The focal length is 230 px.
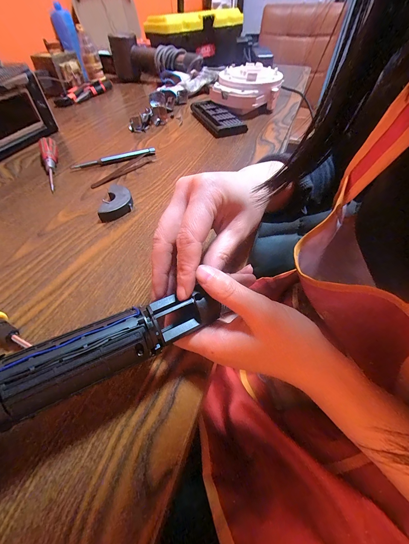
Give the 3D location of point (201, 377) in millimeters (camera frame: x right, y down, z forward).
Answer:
(-2, 80, 170)

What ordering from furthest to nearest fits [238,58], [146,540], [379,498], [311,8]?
[311,8]
[238,58]
[379,498]
[146,540]

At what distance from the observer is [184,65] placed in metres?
0.58

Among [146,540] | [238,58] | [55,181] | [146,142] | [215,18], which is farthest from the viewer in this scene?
[238,58]

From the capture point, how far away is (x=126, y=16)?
0.75 metres

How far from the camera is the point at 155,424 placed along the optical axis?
0.499 ft

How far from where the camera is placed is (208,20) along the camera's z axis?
0.63 m

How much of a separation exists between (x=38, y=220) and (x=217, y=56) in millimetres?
793

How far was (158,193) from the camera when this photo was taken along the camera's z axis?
32.4 cm

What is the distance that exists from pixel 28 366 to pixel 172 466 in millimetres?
103

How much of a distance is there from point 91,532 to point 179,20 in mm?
930

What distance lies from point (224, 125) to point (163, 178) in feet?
0.63

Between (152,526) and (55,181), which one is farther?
(55,181)

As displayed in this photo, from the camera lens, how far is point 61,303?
212 mm

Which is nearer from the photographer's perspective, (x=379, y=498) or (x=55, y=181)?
(x=379, y=498)

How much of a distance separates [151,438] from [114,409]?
0.108ft

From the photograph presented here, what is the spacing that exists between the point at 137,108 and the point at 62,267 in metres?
0.52

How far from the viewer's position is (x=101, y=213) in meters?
0.28

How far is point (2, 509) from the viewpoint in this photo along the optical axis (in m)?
0.13

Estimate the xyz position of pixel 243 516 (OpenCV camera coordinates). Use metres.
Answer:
(0.033, 0.209, 0.193)

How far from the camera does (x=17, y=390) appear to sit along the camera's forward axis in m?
0.11

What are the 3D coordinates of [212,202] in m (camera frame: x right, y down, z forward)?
(0.006, -0.045, 0.147)

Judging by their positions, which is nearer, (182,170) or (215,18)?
(182,170)
